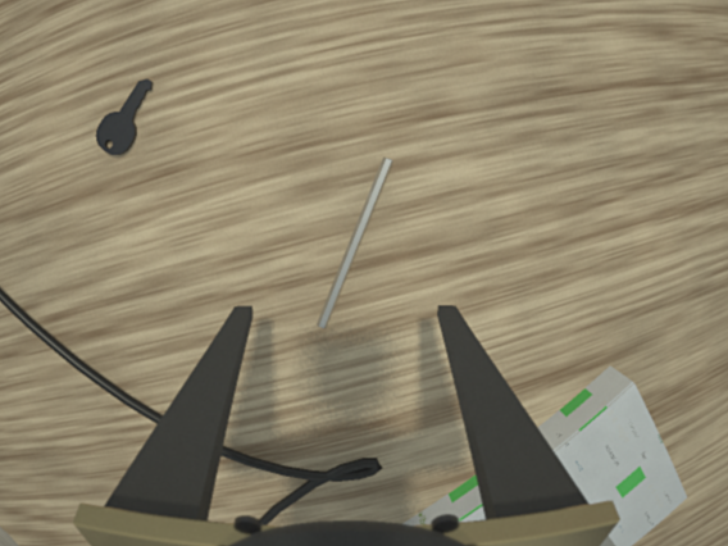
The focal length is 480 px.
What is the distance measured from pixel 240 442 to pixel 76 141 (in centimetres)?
16.5

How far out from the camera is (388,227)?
210mm

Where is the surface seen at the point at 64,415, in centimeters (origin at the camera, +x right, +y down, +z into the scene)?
(-15.8, 7.7, 21.3)

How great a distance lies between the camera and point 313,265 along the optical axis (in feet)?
0.689

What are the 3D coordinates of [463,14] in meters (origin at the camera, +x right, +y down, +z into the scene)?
(0.046, -0.116, 0.193)

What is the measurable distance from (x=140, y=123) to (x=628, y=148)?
0.235 metres

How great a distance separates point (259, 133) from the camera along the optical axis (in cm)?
19.6

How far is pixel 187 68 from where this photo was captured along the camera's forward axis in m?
0.186

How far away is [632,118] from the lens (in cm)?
21.0

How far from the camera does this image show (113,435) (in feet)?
0.714

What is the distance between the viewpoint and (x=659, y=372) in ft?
0.800

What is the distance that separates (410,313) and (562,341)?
0.272 feet

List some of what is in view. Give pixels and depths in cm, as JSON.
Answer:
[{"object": "book", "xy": [600, 463], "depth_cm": 22.4}, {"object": "key", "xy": [122, 122], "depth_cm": 18.4}]

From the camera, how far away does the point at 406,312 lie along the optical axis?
21.9 cm
